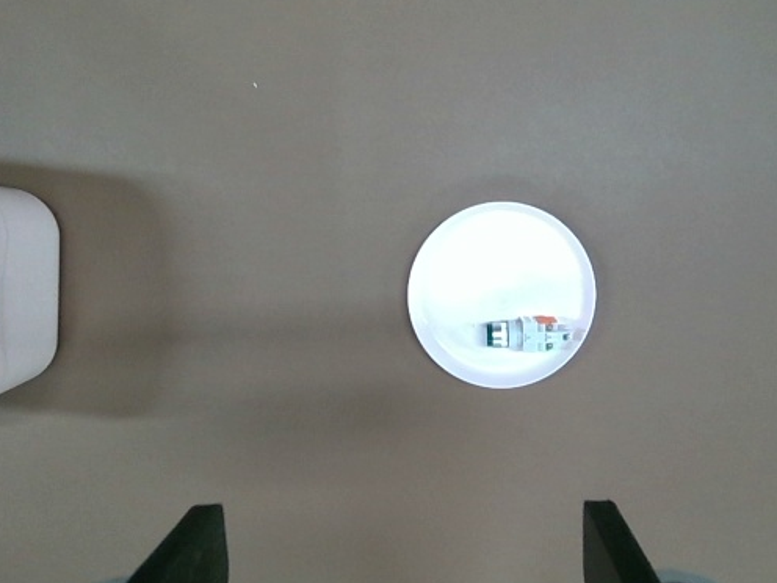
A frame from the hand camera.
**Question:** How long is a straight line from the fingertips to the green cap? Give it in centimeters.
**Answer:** 43.0 cm

